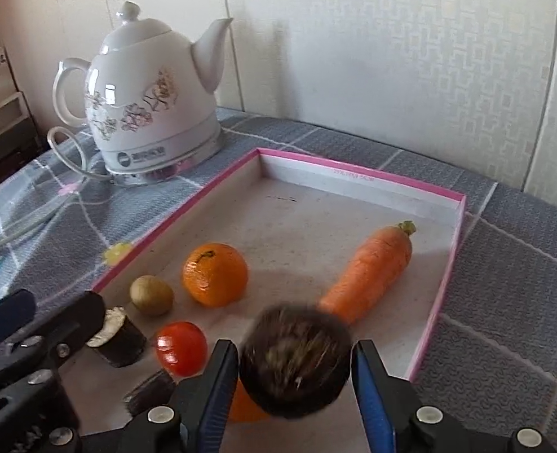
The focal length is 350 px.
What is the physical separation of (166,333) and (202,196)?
0.126 meters

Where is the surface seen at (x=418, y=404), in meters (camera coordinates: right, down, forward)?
(0.037, 0.046, 0.077)

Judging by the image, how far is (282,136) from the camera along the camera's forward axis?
1.287 ft

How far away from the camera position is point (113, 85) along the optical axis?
29.9 centimetres

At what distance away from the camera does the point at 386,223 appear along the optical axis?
0.255 metres

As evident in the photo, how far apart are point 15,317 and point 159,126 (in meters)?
0.240

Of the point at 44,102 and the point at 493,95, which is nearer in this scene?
the point at 493,95

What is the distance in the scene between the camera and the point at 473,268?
0.212m

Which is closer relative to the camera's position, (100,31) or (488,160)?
(488,160)

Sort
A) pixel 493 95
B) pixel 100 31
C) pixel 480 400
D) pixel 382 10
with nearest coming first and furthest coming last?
pixel 480 400 → pixel 493 95 → pixel 382 10 → pixel 100 31

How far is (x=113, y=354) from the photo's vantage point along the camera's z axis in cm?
17.5

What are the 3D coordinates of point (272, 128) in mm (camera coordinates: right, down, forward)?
(-9, -120, 413)

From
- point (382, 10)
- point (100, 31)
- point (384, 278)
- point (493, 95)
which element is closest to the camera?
point (384, 278)

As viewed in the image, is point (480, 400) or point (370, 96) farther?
point (370, 96)

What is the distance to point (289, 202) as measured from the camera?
11.40 inches

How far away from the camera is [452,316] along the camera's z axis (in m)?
0.185

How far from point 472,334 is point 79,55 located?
1.090 metres

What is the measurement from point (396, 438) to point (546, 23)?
31.3 centimetres

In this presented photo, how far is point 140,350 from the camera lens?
187 millimetres

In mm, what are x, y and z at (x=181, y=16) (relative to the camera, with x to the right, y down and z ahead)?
(-154, -333, 461)

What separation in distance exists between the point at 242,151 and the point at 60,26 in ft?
3.129

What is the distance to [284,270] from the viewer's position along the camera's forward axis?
0.231 meters

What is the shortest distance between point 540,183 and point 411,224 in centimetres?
17.6
